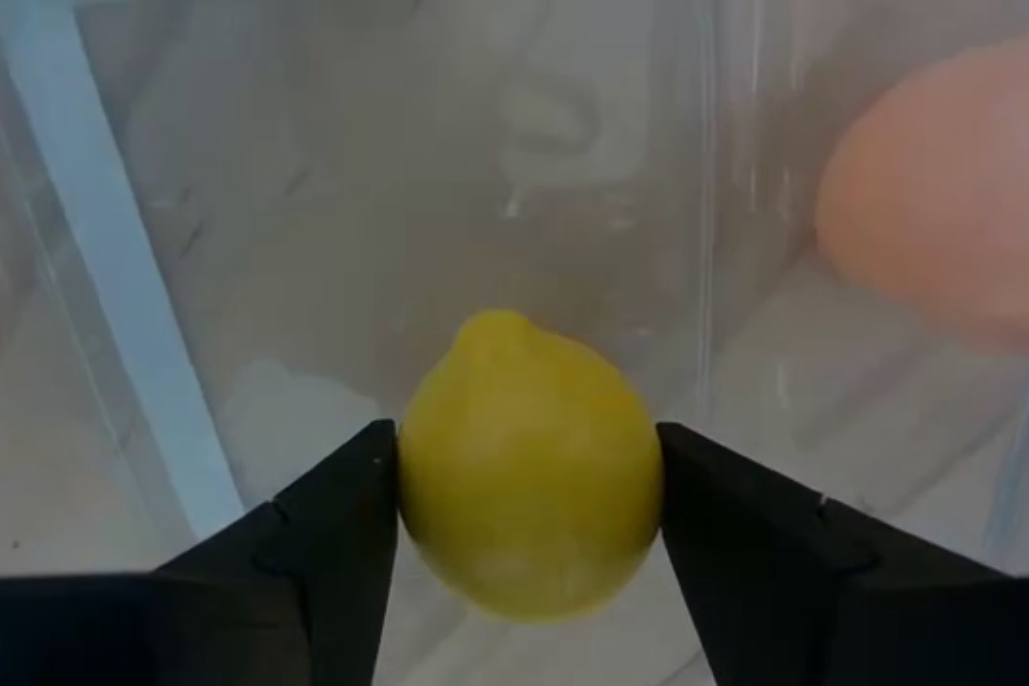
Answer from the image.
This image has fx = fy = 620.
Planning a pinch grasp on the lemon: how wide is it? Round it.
Approx. 0.04 meters
